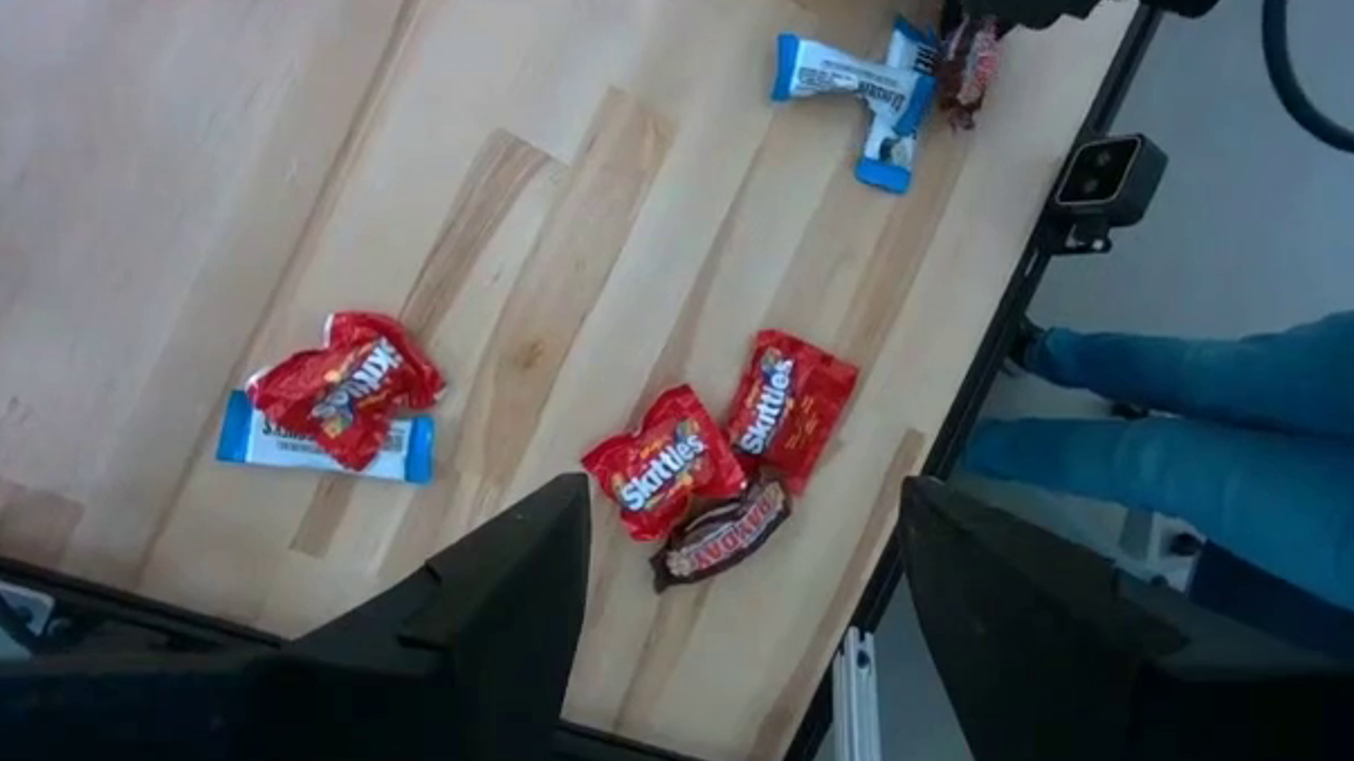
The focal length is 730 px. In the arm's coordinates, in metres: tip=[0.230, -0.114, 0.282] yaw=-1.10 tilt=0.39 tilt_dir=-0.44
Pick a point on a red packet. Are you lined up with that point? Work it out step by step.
Red packet: at (668, 463)
Spot straight below the gripper: (532, 359)
Gap right in the picture ~ 0.066 m
Gap up in the picture ~ -0.054 m
Picture right, in the arm's axes = (cos(yaw), sin(yaw)) = (cos(-1.10), sin(-1.10)) = (0.454, -0.891)
Picture up, in the arm's axes = (-sin(yaw), cos(yaw)) = (0.891, 0.454)
Move = gap right * picture right + gap up * picture up = 0.066 * (0.454, -0.891) + (-0.054) * (0.891, 0.454) = (-0.018, -0.083) m
New position = tip + move = (0.230, -0.114) + (-0.018, -0.083) = (0.212, -0.197) m
Length of the move = sqrt((-0.018)**2 + (-0.083)**2) = 0.085 m
Lined up (within 0.02 m)? 0.085 >= 0.02, so no
